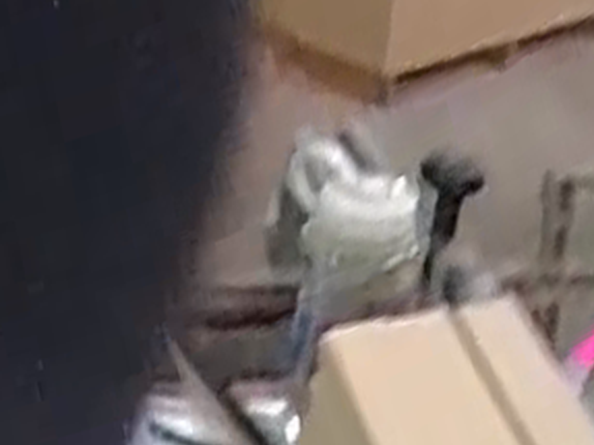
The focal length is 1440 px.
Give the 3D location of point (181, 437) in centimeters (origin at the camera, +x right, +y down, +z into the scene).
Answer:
(-8.4, 15.6, 103.4)

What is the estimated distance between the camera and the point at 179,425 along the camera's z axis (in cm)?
104.8

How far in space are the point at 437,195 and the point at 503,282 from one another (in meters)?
0.077

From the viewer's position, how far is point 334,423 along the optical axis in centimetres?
87.3

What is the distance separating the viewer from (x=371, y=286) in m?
0.982

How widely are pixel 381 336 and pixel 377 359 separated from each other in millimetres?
15

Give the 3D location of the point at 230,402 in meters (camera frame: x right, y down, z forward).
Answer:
(-0.049, 0.135, 1.072)

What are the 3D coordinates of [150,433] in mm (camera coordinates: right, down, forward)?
(-106, 152, 1030)

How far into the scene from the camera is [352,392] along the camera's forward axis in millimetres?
854

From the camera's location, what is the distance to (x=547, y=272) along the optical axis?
995 millimetres

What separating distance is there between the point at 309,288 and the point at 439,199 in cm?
10.8

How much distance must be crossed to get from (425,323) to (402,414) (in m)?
0.059

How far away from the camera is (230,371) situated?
112.8 cm

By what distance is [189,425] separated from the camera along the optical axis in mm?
1051

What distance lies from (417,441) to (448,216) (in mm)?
211

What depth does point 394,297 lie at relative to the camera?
0.990 meters

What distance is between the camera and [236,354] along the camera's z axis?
1.137 meters
